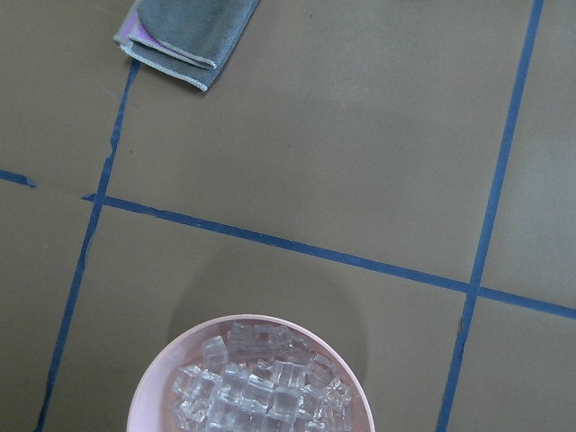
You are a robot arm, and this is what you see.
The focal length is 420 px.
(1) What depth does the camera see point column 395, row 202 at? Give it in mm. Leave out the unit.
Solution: 431
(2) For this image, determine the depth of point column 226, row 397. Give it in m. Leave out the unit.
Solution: 0.371
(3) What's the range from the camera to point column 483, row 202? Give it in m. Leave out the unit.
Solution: 0.424
